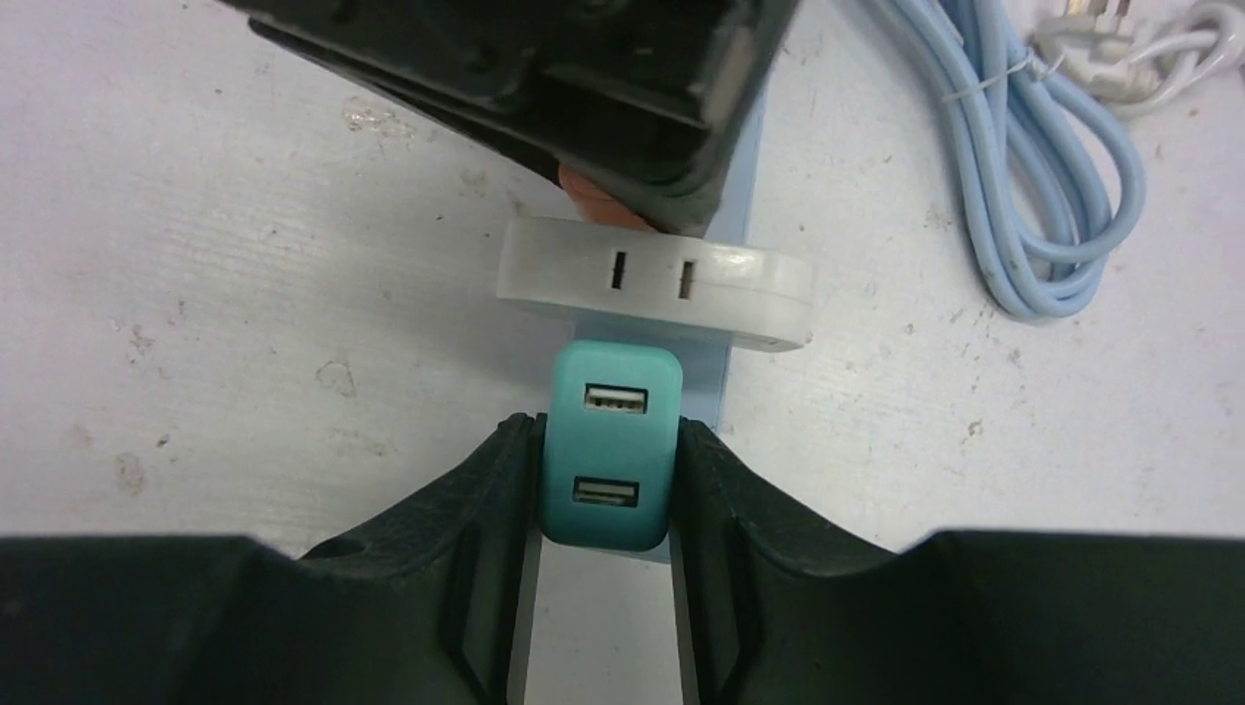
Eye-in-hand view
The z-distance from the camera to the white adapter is 0.131 metres.
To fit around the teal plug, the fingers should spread 0.026 metres.
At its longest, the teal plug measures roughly 0.041 metres.
